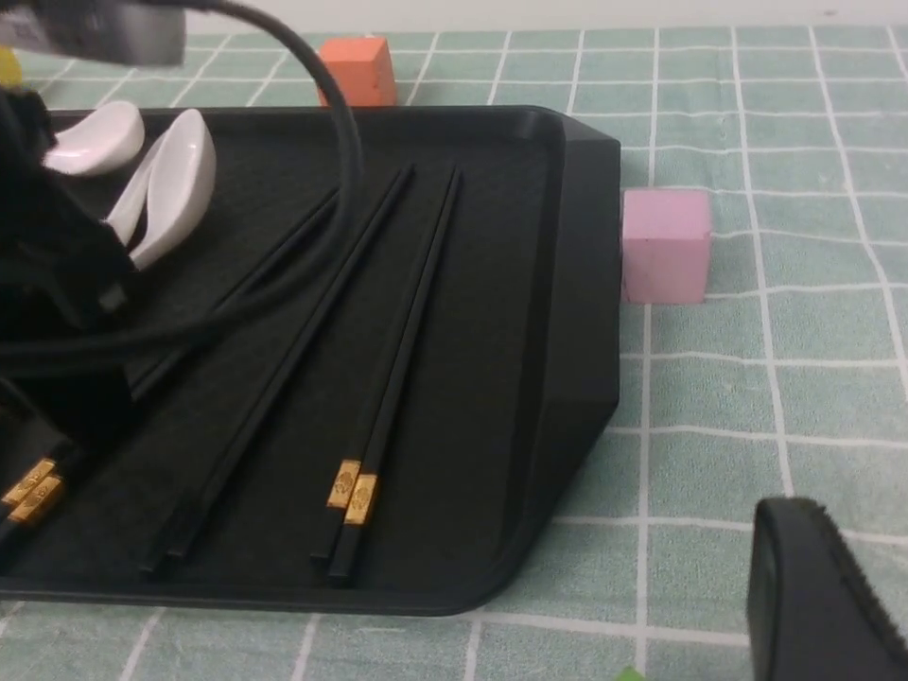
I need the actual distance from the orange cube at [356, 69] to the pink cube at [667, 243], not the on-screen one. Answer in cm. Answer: 23.3cm
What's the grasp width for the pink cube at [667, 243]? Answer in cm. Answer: 3.6cm
